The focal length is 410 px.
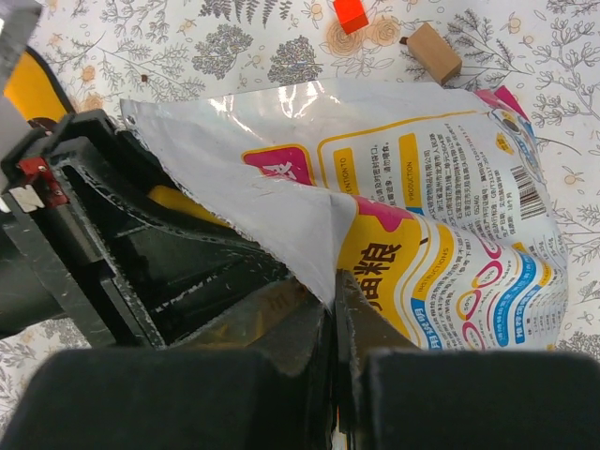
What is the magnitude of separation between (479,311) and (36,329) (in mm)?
582

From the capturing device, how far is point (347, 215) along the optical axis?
0.152 m

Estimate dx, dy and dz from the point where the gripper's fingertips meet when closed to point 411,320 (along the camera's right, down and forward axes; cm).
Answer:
(3.5, 2.1, 2.3)

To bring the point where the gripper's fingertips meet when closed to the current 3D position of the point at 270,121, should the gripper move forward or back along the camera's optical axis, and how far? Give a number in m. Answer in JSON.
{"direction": "forward", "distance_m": 0.034}

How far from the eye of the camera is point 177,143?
0.169 meters

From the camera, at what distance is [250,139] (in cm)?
17.9

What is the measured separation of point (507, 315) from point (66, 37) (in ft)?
1.922

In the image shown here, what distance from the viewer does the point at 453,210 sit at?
0.658 feet

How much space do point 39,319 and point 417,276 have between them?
0.165 meters

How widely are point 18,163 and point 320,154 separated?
115 mm

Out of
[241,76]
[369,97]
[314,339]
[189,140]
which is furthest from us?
[241,76]

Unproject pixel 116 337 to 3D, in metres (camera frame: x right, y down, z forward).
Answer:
(-0.079, 0.049, 0.182)

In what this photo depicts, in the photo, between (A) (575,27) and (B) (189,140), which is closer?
(B) (189,140)

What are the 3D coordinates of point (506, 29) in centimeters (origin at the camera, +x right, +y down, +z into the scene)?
(19.1, -18.1, 35.8)

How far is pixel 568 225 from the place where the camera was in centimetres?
34.6

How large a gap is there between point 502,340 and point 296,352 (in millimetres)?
164

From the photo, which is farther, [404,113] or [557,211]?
[557,211]

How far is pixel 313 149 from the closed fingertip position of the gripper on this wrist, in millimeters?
66

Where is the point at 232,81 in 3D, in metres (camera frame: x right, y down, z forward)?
(-0.073, -0.158, 0.454)

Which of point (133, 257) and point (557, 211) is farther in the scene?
point (557, 211)

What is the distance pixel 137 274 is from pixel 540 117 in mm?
357

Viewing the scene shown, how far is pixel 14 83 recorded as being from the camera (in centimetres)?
50.7

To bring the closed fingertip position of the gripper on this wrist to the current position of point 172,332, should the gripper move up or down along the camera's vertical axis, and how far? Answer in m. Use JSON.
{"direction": "down", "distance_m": 0.029}

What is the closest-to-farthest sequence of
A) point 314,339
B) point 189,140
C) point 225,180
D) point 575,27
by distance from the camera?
point 314,339 < point 225,180 < point 189,140 < point 575,27

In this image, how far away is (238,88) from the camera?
0.452 m

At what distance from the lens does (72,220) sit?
16.0cm

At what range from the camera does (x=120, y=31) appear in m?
0.501
